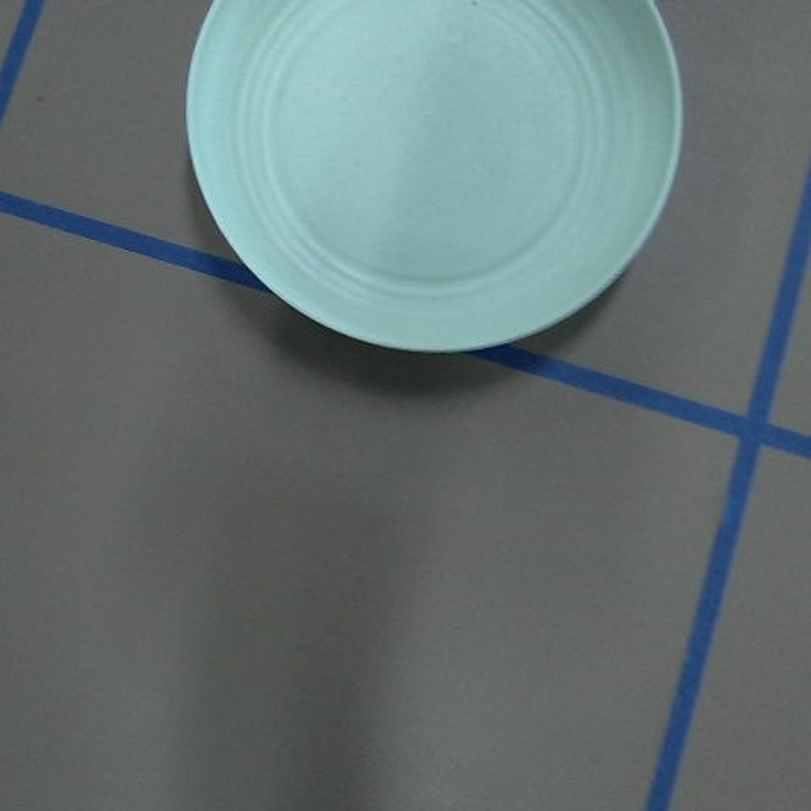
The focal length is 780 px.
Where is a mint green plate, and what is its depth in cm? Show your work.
Position in the image: (436, 173)
Edges: (198, 175), (673, 175)
Size in pixels = 673 - 198 = 475 px
Real size ≈ 22.2 cm
Distance = focal length * real size / size in pixels = 780 * 22.2 / 475 = 36.5 cm
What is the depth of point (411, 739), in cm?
37.4
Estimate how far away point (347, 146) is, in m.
0.393
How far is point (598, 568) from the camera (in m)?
0.377
